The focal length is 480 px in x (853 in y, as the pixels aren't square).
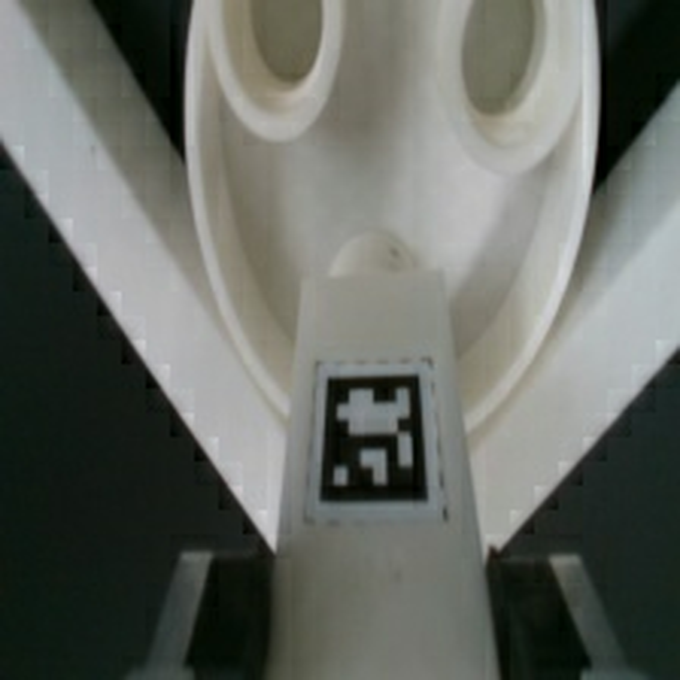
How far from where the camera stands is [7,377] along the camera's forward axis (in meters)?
0.180

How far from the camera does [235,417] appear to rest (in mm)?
143

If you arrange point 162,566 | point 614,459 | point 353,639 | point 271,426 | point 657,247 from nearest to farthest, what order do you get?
1. point 353,639
2. point 657,247
3. point 271,426
4. point 614,459
5. point 162,566

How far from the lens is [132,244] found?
13.2 centimetres

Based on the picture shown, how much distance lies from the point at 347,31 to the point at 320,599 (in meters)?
0.096

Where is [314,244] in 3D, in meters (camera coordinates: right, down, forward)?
(-0.010, -0.016, 0.150)

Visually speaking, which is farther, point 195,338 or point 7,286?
point 7,286

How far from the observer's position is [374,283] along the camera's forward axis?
100mm

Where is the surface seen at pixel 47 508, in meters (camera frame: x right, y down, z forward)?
(-0.119, 0.039, 0.193)

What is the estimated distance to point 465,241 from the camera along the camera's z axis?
146 mm

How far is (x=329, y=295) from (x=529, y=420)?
0.068 m

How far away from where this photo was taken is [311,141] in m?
0.143

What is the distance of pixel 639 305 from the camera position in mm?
124

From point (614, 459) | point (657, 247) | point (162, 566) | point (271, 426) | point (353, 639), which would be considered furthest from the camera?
point (162, 566)

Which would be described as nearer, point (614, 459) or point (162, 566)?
point (614, 459)

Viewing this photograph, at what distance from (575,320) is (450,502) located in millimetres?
70

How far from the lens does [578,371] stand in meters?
0.130

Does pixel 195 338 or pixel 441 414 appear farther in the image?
pixel 195 338

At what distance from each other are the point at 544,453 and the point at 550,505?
47mm

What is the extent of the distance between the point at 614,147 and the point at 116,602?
20.8cm

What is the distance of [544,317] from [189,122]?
0.317 feet

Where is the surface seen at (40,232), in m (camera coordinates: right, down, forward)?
(-0.104, -0.020, 0.165)

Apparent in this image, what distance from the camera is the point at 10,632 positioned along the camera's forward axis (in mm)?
211
